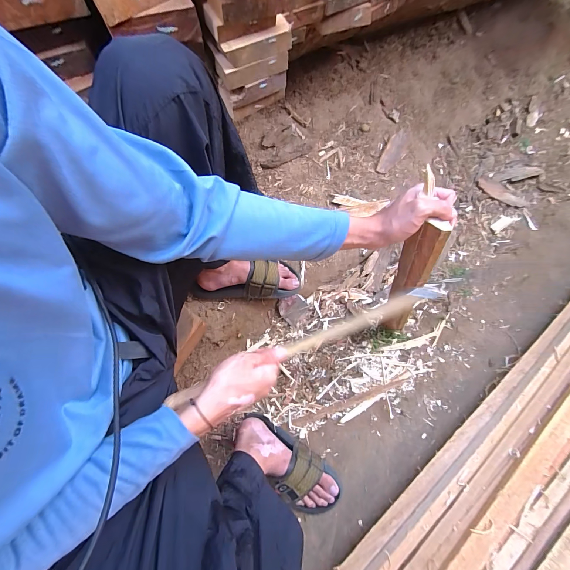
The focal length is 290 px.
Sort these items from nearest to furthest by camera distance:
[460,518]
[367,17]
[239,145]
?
[239,145], [460,518], [367,17]

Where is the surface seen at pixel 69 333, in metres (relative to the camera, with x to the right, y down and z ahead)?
(-0.203, 0.046, 0.272)

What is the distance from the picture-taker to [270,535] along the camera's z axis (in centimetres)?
48.8

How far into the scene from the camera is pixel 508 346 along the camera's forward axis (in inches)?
27.89

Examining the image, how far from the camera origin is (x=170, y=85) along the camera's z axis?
27.8cm

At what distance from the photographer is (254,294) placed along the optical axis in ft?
2.228

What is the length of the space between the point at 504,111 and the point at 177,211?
3.980 ft

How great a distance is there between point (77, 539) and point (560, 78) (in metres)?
1.669

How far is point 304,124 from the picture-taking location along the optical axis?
0.832 m

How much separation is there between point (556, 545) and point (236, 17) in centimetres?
87.6

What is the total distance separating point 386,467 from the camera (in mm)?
628

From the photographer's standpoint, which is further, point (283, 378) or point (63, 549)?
point (283, 378)

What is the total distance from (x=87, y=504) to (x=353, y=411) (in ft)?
1.846

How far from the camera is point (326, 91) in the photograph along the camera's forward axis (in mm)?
862

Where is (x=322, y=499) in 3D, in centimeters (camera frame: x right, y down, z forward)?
(8.0, 45.1, 60.7)

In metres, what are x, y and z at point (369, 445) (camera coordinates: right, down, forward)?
(0.194, 0.367, 0.659)

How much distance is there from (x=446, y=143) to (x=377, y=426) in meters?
0.886

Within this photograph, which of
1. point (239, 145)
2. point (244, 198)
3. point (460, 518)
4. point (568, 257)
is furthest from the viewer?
point (568, 257)

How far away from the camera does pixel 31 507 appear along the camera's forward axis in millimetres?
254

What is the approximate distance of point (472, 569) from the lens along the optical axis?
0.413m

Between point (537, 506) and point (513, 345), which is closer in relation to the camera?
point (537, 506)

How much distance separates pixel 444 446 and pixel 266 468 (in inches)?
13.92
